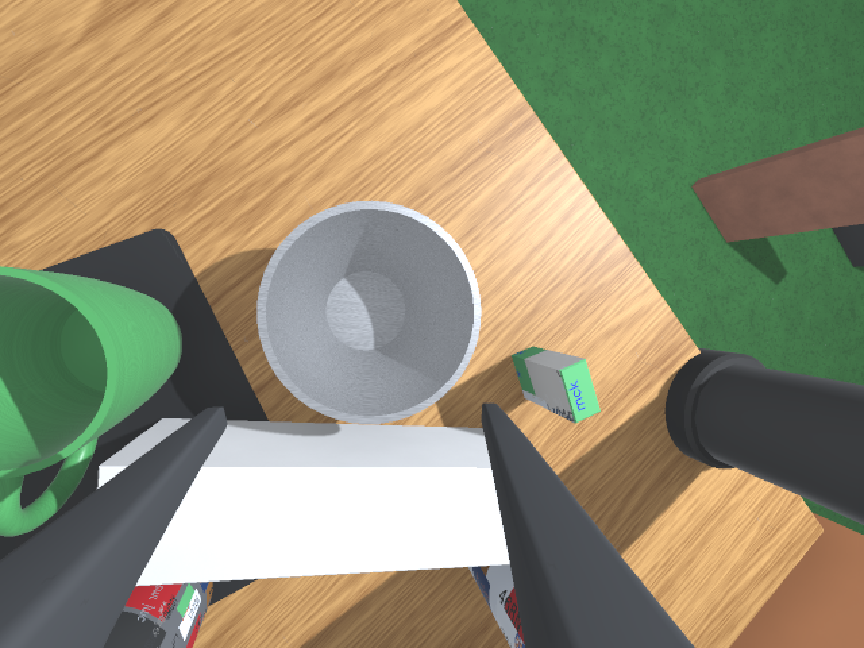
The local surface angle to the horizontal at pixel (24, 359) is 84 degrees.
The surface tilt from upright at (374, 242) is 30 degrees.
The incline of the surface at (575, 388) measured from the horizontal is 0 degrees.
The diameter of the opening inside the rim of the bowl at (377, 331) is 104 mm.
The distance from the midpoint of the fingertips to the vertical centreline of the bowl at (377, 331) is 28 mm.
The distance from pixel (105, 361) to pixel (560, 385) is 251 mm.
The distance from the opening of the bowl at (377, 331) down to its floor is 51 mm.
